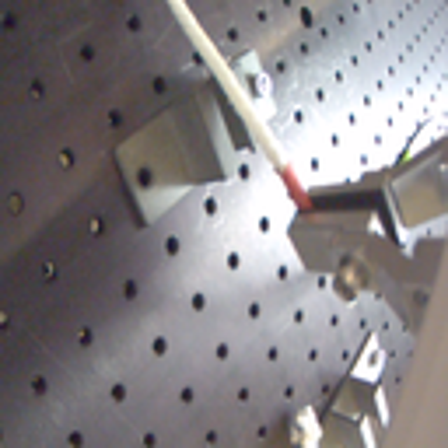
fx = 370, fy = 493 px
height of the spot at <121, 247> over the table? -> 0.0 inches
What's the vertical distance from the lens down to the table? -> 5.8 inches
